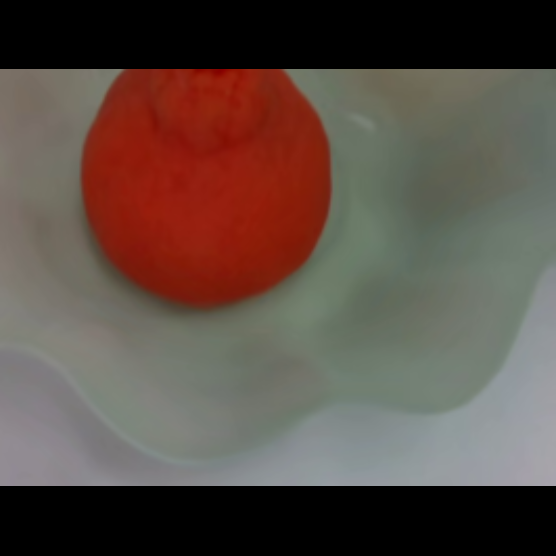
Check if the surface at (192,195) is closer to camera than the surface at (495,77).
yes
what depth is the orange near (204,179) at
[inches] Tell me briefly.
Approximately 6.7 inches.
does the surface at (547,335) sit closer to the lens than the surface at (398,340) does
no
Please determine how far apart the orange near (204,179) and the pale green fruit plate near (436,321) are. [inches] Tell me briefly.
3.2 inches or so.
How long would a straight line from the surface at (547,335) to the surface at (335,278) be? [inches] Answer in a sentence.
It comes to 3.4 inches.
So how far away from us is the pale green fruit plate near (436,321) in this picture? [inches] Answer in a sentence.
That's 7.5 inches.
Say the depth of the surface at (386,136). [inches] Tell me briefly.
9.7 inches, roughly.
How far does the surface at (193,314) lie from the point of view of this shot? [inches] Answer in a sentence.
I'd estimate 8.1 inches.
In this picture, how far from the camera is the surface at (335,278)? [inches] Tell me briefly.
Maybe 8.8 inches.
